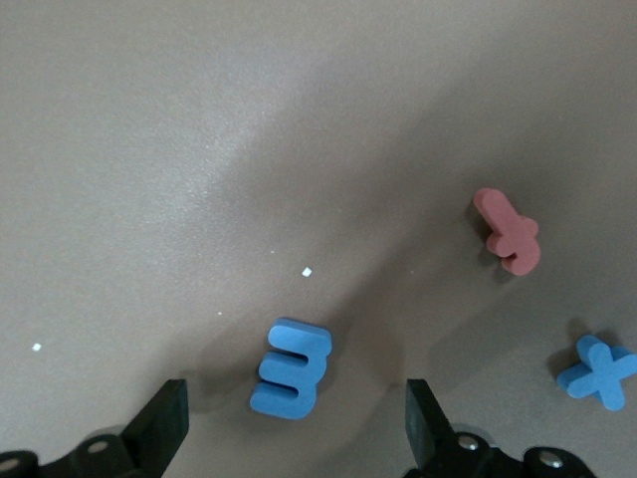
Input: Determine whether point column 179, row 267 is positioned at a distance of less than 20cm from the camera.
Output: yep
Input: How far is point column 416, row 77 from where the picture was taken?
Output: approx. 13.5cm
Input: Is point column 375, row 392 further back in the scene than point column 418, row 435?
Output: yep
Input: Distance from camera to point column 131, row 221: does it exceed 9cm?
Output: yep
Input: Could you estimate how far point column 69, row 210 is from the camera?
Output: approx. 14.0cm
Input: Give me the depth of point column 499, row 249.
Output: approx. 13.7cm
